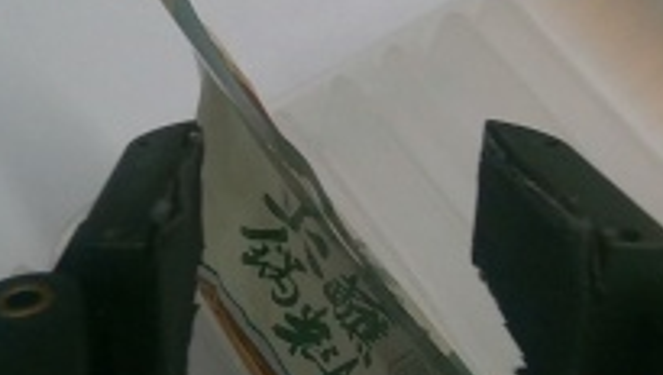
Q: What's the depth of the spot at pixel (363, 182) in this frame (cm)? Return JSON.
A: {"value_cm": 28.9}
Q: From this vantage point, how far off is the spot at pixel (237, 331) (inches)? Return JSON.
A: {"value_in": 7.7}
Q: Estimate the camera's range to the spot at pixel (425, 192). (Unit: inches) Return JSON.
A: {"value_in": 11.5}
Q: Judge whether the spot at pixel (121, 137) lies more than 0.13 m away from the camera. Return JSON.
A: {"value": true}
